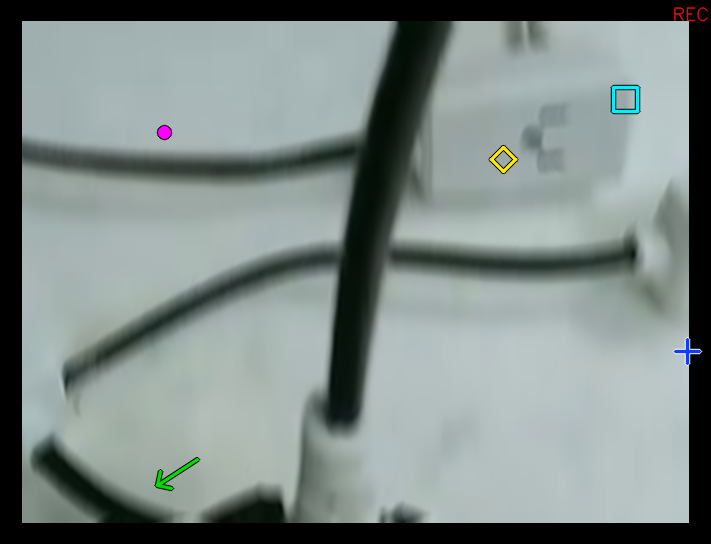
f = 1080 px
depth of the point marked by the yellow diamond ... 24.7 centimeters
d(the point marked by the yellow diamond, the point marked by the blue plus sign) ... 5.9 centimeters
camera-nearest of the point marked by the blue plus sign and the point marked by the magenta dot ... the point marked by the blue plus sign
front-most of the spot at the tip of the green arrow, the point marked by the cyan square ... the spot at the tip of the green arrow
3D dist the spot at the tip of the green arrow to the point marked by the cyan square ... 13.2 centimeters
